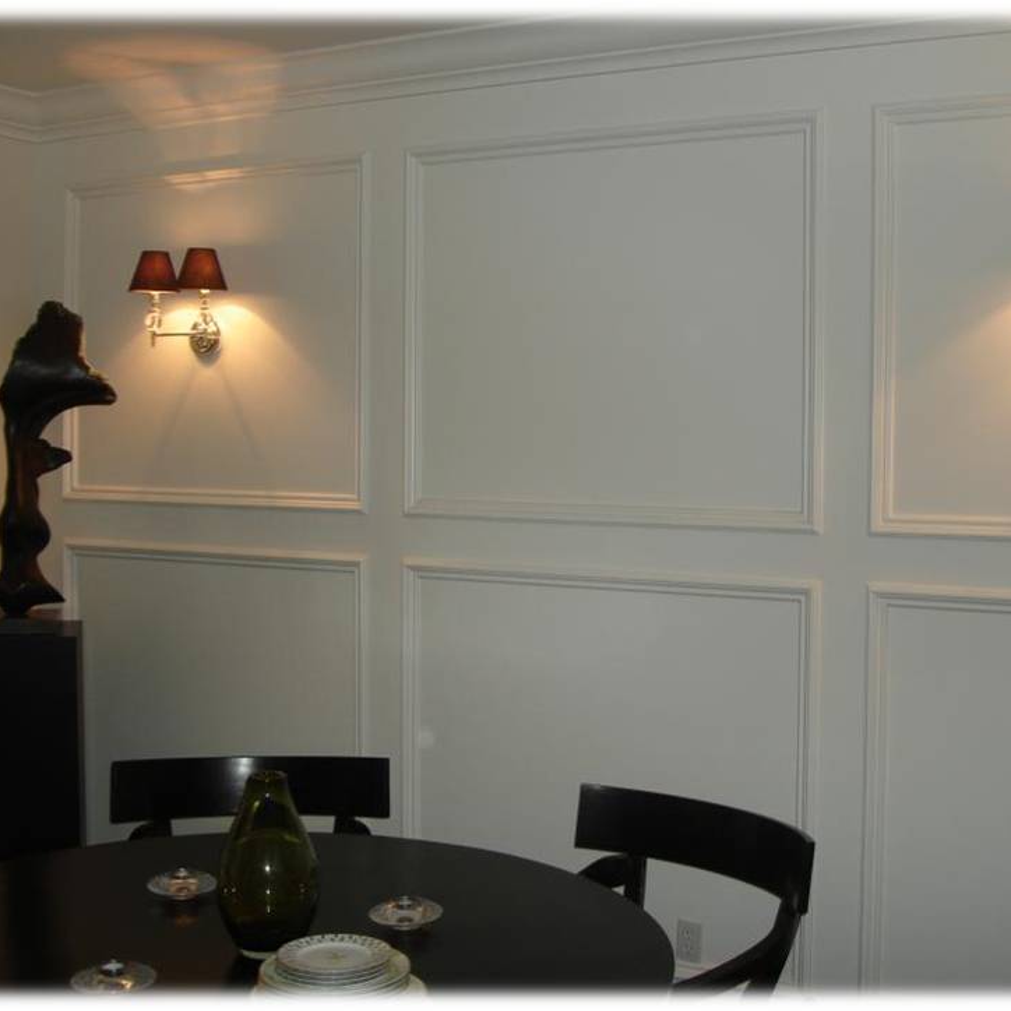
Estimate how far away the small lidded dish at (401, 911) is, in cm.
210.4
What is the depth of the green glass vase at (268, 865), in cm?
192.7
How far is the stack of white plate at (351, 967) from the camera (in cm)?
180.1
